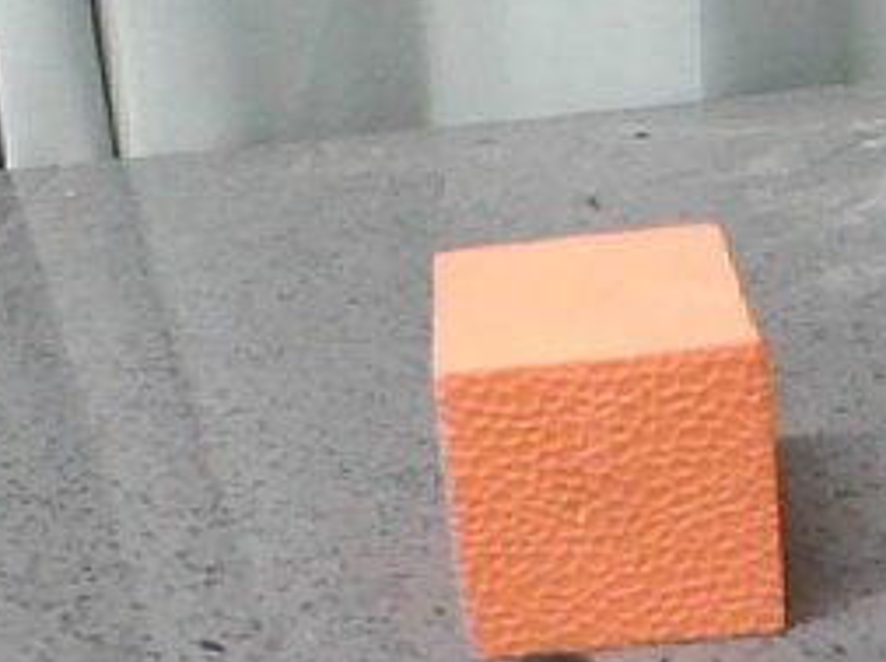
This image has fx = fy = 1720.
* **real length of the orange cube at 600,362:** 0.082 m
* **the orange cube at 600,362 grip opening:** 0.058 m
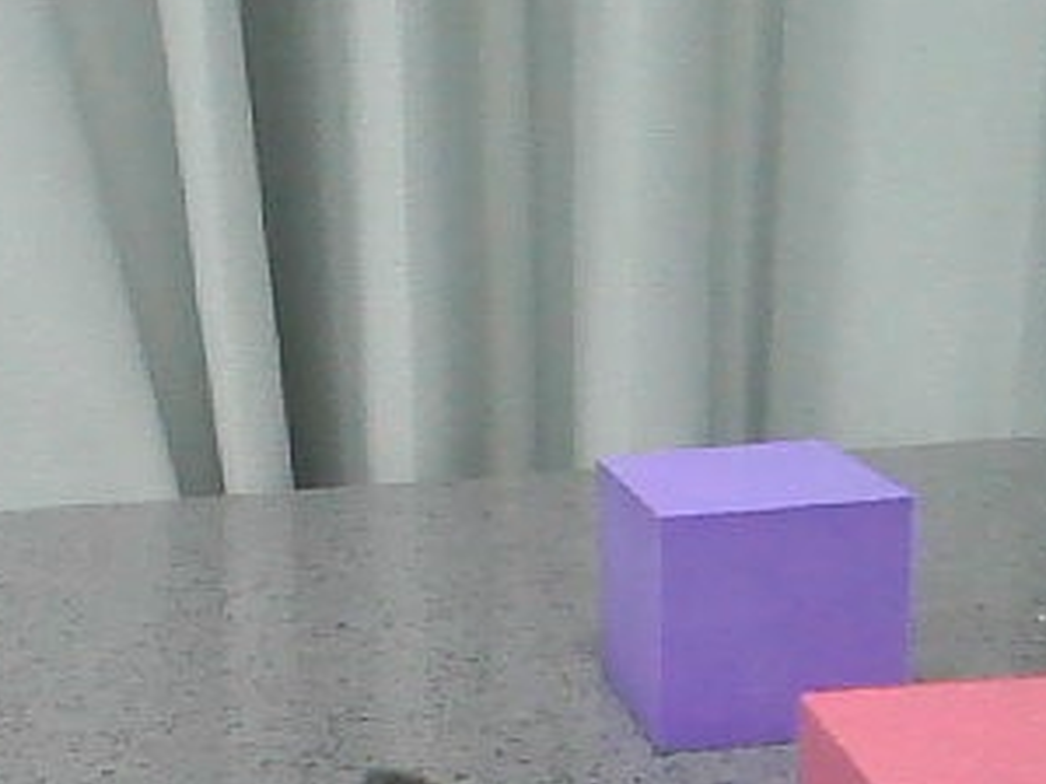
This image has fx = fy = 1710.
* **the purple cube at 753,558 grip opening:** 0.078 m
